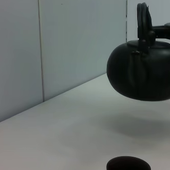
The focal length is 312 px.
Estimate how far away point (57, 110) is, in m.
0.636
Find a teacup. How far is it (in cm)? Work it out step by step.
Position in the image: (128, 168)
Endpoints: (106, 166), (150, 166)
Size in the image = 150 - 106 = 44 px
Real size ~ 5.1 cm
Depth = focal length * real size / size in the image = 312 * 5.1 / 44 = 36.2 cm
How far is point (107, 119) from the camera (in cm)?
57.7
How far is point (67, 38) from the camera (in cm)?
74.2
